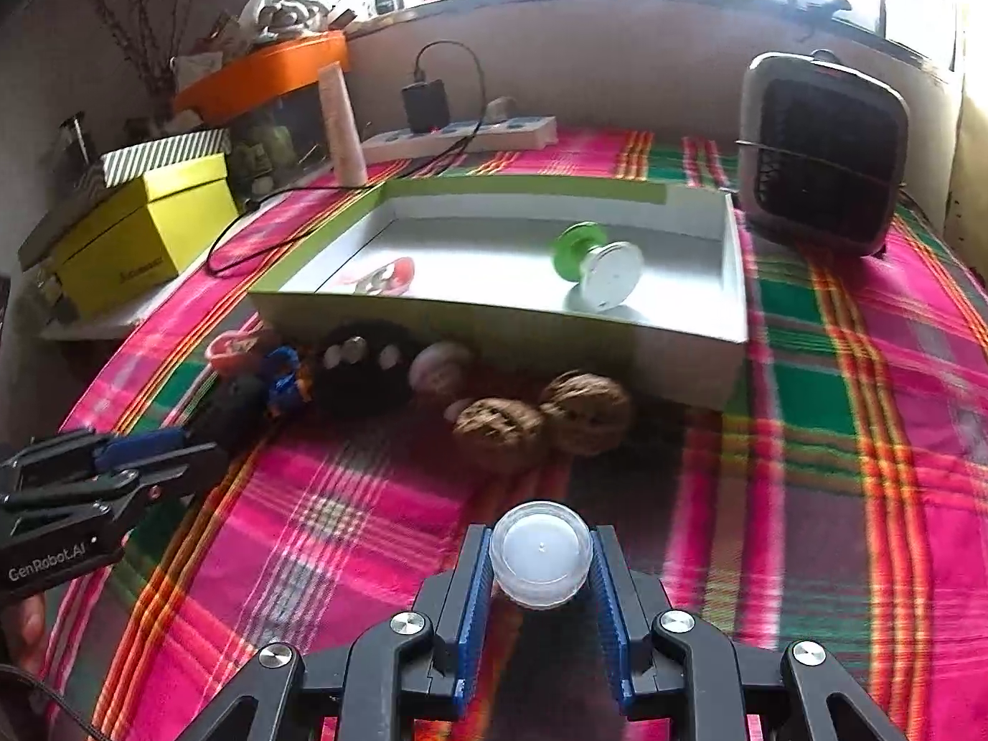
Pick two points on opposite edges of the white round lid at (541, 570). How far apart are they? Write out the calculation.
True size ≈ 2.9 cm
Edges: (541, 500), (541, 609)
Size in pixels = 609 - 500 = 109 px
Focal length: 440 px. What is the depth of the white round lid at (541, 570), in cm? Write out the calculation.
Distance from the camera = focal length × true size / size in pixels = 440 × 2.9 / 109 = 11.7 cm
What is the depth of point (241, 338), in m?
0.20
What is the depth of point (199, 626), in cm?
11.8
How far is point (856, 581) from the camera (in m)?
0.11
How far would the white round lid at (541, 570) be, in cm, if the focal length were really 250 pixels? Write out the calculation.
Distance from the camera = focal length × true size / size in pixels = 250 × 2.9 / 109 = 6.7 cm
